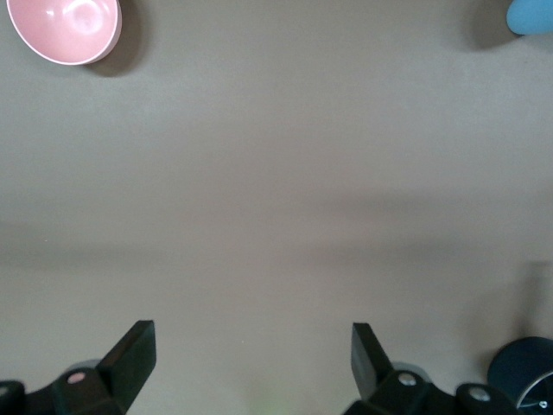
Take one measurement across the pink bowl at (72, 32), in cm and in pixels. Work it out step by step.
True size ≈ 13.0 cm
Edges: (18, 32), (120, 32)
Size in the image = 120 - 18 = 102 px
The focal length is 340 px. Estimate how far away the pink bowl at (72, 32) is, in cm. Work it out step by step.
Distance from the camera = focal length × true size / size in the image = 340 × 13.0 / 102 = 43.3 cm
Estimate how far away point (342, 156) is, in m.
0.525
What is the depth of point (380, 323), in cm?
60.3
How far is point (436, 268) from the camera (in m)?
0.577
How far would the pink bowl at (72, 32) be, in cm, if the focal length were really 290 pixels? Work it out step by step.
Distance from the camera = focal length × true size / size in the image = 290 × 13.0 / 102 = 37.0 cm
